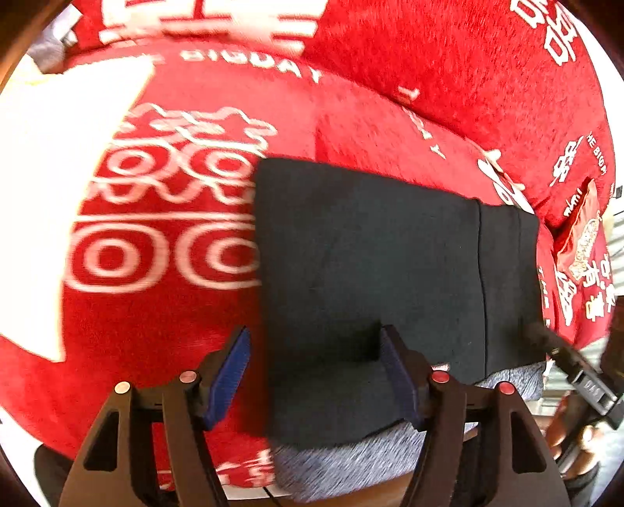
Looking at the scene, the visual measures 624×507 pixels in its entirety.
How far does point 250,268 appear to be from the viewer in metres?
0.155

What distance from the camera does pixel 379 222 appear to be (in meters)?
0.146

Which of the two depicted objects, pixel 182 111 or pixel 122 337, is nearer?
pixel 122 337

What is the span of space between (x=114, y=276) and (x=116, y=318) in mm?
26

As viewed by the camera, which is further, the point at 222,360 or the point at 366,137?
the point at 366,137

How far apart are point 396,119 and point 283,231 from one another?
0.307 meters

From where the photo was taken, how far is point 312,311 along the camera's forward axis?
4.80 inches

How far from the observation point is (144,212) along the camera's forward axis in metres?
0.130

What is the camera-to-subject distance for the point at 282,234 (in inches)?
5.19

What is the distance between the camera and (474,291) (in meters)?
0.149

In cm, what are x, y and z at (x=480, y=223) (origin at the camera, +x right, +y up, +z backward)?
(14.2, 3.5, -16.6)

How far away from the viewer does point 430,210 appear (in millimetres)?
158

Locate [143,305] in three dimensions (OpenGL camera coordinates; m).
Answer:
(-0.102, -0.025, -0.118)

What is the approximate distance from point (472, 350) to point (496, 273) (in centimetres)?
7.1

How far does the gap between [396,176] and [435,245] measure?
0.421ft

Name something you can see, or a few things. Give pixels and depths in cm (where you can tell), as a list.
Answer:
- red snack packet (581, 238)
- black pants (366, 265): 13.5 cm
- white cloth (51, 175)

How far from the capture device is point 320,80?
271mm
